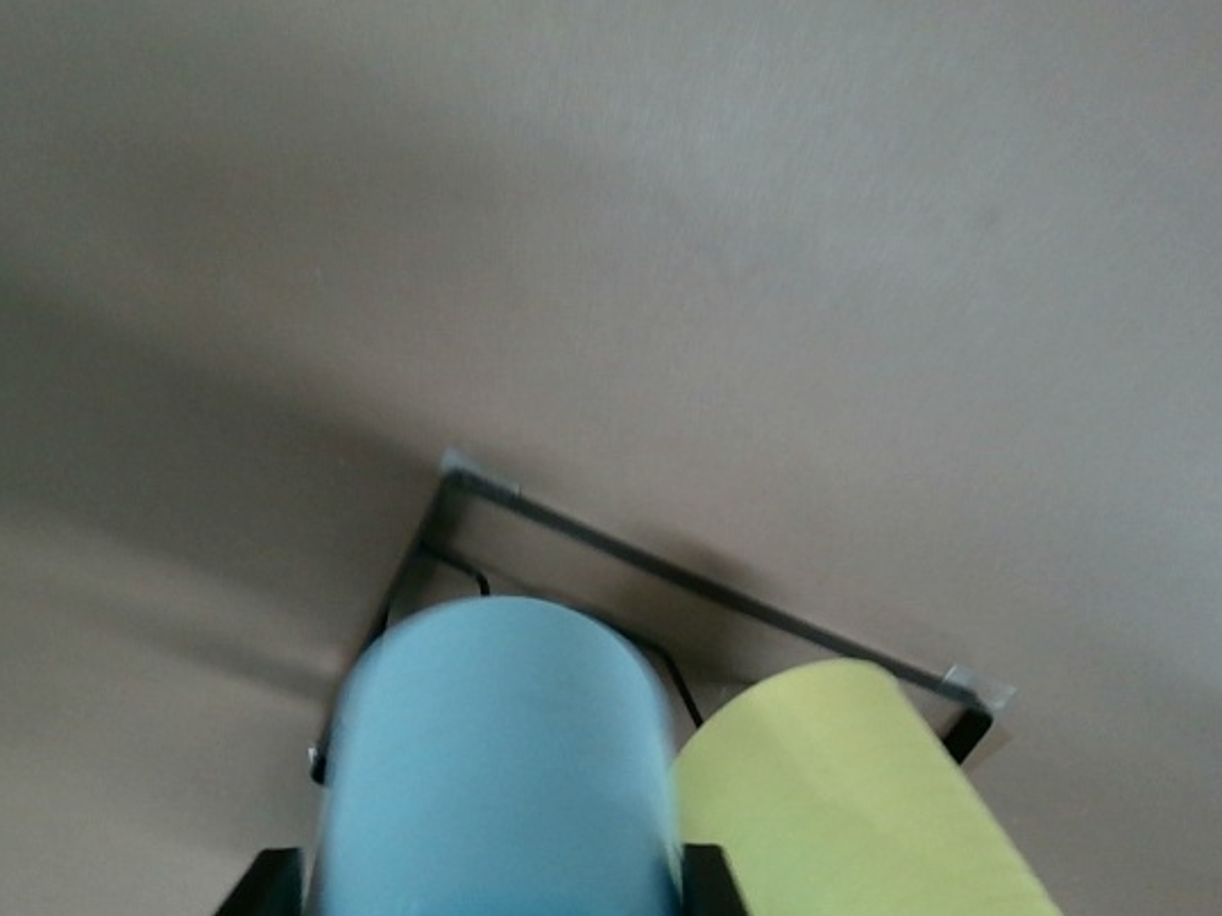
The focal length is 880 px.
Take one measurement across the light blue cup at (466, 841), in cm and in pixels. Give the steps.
Physical span ~ 6.0 cm
Edges: (323, 841), (676, 841)
Span in the image = 676 - 323 = 353 px
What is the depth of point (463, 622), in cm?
18.3
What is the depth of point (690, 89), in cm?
24.7
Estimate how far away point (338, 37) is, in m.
0.235
